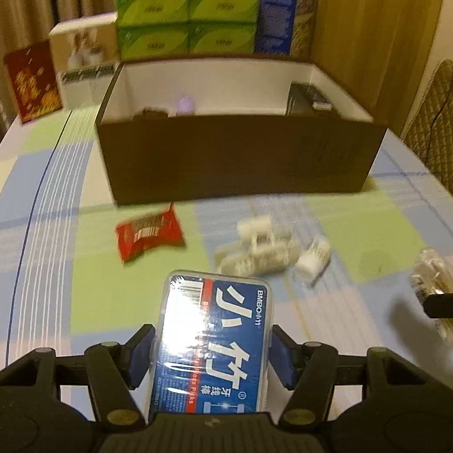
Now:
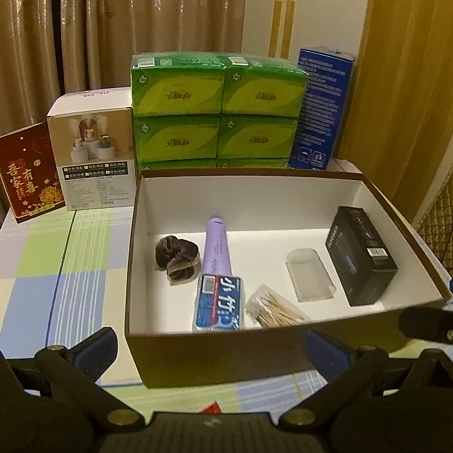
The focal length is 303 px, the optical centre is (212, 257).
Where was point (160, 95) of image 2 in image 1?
[138, 9]
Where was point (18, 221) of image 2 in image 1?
[22, 123]
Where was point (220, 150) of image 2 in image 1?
[191, 50]
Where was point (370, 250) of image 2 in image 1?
[314, 105]
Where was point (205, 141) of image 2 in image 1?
[177, 43]
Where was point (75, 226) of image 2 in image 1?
[70, 121]
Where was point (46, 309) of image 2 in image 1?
[41, 171]
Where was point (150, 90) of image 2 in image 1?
[131, 6]
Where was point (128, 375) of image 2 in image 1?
[103, 201]
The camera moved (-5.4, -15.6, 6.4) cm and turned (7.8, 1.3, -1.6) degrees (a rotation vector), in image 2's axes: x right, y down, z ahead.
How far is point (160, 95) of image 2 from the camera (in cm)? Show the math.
Match in image 1: (138, 9)
Lens distortion: too large to triangulate
Depth ≈ 37.6 cm
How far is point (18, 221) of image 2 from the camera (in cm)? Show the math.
Match in image 1: (22, 123)
Lens distortion: too large to triangulate
Depth ≈ 45.2 cm
